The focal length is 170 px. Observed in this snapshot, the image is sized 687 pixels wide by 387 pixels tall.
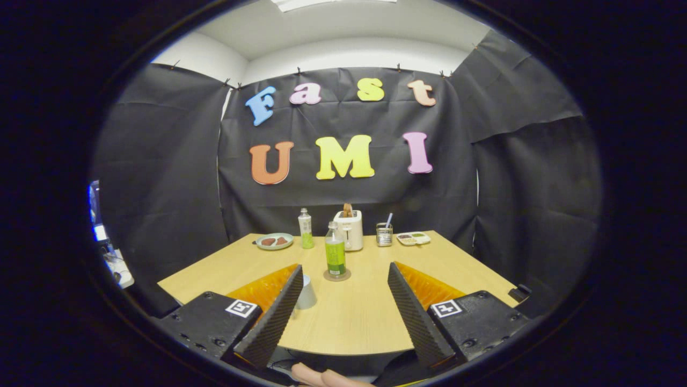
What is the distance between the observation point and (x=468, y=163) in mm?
902

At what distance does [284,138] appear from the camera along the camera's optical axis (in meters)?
0.98

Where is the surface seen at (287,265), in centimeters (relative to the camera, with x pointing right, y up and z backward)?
(-22.8, -29.2, -57.1)

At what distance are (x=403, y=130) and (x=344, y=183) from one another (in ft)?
1.73

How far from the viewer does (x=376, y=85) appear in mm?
938

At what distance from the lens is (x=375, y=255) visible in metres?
0.66

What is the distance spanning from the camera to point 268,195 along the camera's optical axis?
3.255 feet

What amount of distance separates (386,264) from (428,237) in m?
0.32

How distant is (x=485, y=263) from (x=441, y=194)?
2.093 ft

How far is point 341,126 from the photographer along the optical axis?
0.97m

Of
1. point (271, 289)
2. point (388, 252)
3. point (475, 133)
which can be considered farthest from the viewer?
point (475, 133)

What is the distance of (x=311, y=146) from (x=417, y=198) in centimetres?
72.1

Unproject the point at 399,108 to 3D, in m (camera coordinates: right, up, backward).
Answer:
(0.331, 0.658, -0.944)

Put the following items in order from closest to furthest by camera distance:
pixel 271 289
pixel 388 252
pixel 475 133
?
pixel 271 289 → pixel 388 252 → pixel 475 133

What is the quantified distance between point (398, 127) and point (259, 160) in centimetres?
91.0

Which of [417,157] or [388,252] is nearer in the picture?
[388,252]

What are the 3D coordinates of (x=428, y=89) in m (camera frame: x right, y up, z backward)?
(0.579, 0.890, -0.904)

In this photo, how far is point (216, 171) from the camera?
3.121 ft

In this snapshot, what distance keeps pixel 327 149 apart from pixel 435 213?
2.574 ft

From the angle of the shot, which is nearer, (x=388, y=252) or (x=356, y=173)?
(x=388, y=252)

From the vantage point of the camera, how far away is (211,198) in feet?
2.97

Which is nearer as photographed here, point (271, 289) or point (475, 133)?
point (271, 289)

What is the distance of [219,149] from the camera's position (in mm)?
942
